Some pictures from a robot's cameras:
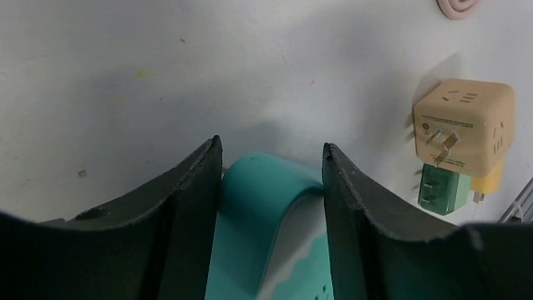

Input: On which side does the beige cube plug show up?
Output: right
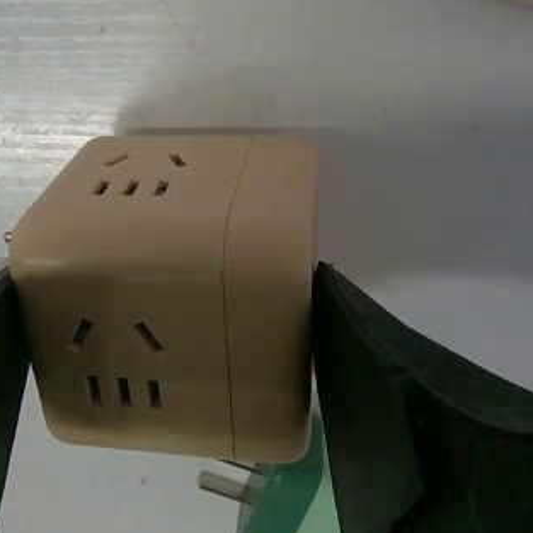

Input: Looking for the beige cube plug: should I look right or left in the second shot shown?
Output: left
